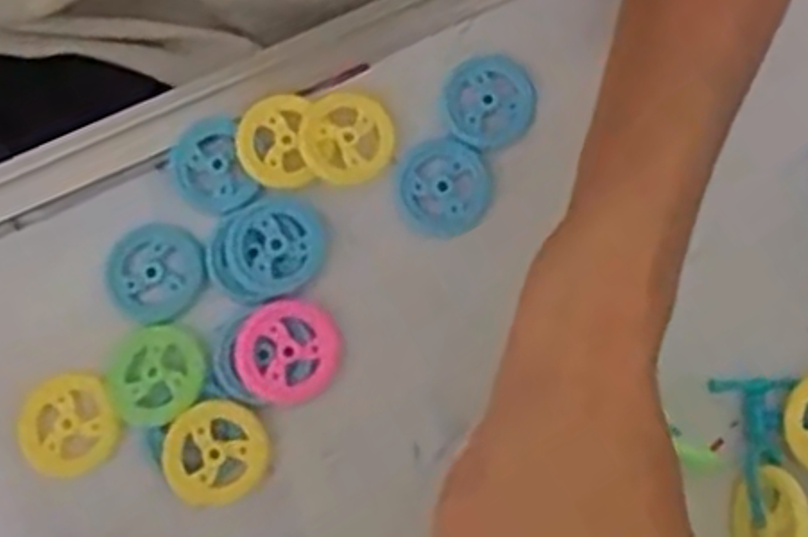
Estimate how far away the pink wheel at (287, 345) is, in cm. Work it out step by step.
Opposite edges: (232, 350), (343, 350)
Actual size ≈ 3.3 cm
Apparent size = 343 − 232 = 111 px
Focal length ≈ 1060 px
Depth = focal length × actual size ÷ apparent size = 1060 × 3.3 ÷ 111 = 31.5 cm
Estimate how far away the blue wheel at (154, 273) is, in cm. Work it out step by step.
Opposite edges: (104, 274), (206, 274)
Actual size ≈ 3.2 cm
Apparent size = 206 − 104 = 102 px
Depth = focal length × actual size ÷ apparent size = 1060 × 3.2 ÷ 102 = 33.3 cm
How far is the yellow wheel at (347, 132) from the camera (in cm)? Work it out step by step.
Opposite edges: (297, 139), (397, 139)
Actual size ≈ 3.1 cm
Apparent size = 397 − 297 = 100 px
Depth = focal length × actual size ÷ apparent size = 1060 × 3.1 ÷ 100 = 32.9 cm
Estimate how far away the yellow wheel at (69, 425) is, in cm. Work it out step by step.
Opposite edges: (15, 425), (123, 425)
Actual size ≈ 3.2 cm
Apparent size = 123 − 15 = 108 px
Depth = focal length × actual size ÷ apparent size = 1060 × 3.2 ÷ 108 = 31.4 cm
